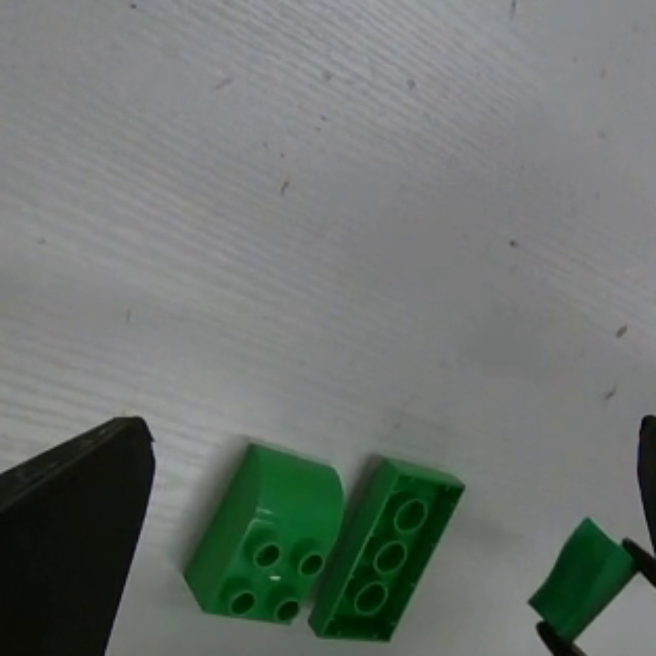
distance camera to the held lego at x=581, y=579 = 24.7 cm
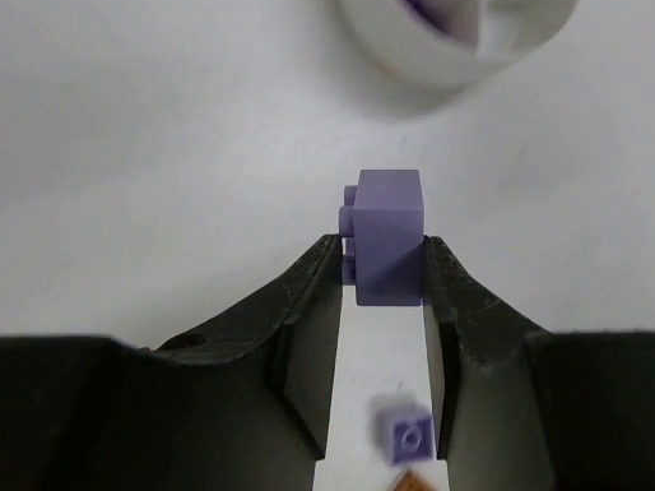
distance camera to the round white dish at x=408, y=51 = 31.5 cm
